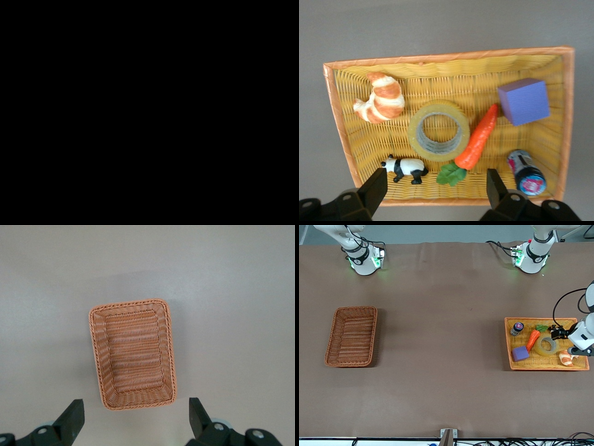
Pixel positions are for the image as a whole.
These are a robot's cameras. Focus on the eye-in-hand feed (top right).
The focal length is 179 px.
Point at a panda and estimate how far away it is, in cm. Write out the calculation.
Position in the image: (404, 166)
Edge pixels: (382, 166), (426, 173)
Span in the image = √((426 - 382)² + (173 - 166)²) = 45 px
True span ≈ 9.2 cm
Distance from the camera = focal length × true span / span in the image = 179 × 9.2 / 45 = 36.6 cm
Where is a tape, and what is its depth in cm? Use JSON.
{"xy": [438, 130], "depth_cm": 37.5}
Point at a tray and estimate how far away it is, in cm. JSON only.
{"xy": [451, 57], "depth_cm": 27.9}
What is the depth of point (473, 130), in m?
0.37
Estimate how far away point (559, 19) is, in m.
0.31
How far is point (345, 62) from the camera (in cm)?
28.6
